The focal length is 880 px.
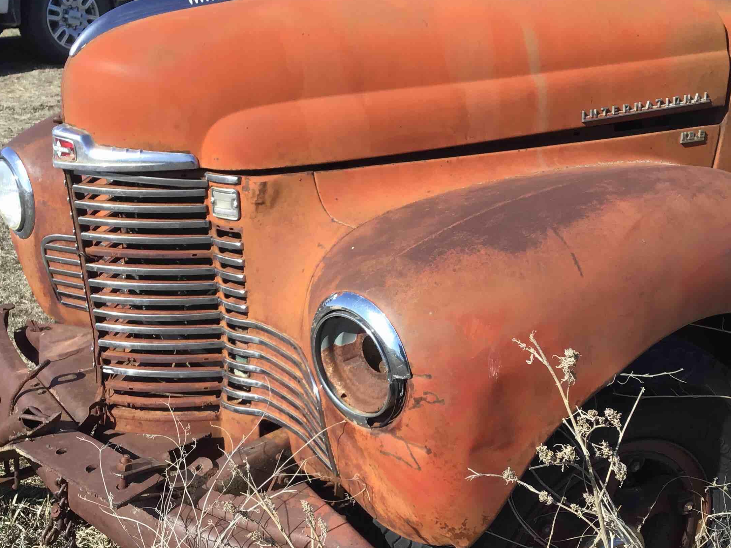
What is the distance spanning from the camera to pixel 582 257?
6.01 ft

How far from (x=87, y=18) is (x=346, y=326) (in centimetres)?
827

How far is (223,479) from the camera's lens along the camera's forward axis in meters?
2.11

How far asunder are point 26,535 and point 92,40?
1566 mm

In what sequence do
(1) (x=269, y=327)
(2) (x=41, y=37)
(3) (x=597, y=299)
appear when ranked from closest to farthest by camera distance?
(3) (x=597, y=299), (1) (x=269, y=327), (2) (x=41, y=37)

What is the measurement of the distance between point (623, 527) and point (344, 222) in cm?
96

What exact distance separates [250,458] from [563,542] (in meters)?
0.80

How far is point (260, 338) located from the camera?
2154mm

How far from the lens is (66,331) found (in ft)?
9.27

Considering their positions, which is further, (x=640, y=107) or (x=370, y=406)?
(x=640, y=107)

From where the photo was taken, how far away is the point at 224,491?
6.91ft

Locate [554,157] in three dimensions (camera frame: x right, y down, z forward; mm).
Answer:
(517, -318, 2406)

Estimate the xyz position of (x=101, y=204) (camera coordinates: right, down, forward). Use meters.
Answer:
(-0.64, -0.17, 2.18)

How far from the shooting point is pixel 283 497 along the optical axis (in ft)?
6.86

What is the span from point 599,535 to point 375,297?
28.7 inches

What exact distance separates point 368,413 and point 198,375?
60 cm

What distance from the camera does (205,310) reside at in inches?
86.8

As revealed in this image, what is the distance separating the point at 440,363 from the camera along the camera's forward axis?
170 centimetres

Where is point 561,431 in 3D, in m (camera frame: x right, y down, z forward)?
(0.42, 0.34, 1.87)

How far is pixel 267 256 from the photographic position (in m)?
2.13

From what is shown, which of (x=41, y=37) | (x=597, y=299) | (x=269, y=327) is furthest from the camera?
(x=41, y=37)

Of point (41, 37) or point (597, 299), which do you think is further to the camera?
point (41, 37)

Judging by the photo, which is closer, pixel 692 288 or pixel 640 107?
pixel 692 288
